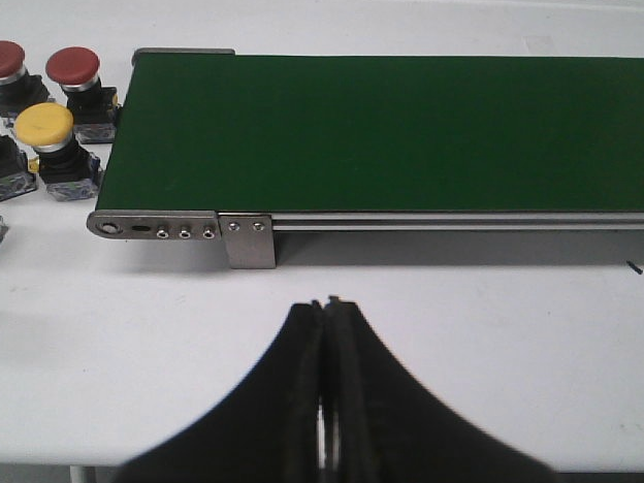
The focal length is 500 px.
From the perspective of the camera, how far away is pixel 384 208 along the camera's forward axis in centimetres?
32.2

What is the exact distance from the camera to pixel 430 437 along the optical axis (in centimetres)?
6.8

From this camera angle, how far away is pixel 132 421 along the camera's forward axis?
12.61 inches

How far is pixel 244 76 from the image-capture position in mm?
382

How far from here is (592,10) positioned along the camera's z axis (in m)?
0.55

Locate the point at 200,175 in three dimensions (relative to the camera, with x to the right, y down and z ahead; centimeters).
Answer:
(-8.0, -4.3, 33.2)

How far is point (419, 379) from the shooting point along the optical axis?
0.34m

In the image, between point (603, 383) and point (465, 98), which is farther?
point (465, 98)

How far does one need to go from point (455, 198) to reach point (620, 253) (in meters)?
0.16

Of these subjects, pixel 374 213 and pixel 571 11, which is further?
pixel 571 11

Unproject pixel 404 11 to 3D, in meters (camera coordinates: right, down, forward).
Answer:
(0.089, -0.249, 0.541)

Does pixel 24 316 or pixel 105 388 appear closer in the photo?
pixel 105 388

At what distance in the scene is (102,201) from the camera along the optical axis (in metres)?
0.32

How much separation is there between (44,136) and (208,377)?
19.4cm

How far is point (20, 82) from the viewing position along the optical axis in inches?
15.32

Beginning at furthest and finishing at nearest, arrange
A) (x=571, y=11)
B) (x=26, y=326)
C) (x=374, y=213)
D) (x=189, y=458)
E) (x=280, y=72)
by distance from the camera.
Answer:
(x=571, y=11)
(x=280, y=72)
(x=26, y=326)
(x=374, y=213)
(x=189, y=458)

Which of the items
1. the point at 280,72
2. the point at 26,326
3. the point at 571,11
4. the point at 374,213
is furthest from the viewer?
the point at 571,11

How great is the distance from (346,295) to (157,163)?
6.29 inches

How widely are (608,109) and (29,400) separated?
44.5 centimetres

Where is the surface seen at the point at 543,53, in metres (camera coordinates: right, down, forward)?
(0.226, -0.192, 0.513)

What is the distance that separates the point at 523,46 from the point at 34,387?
524 millimetres

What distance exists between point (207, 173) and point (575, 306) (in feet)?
0.90

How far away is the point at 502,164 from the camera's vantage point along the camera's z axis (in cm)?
34.4
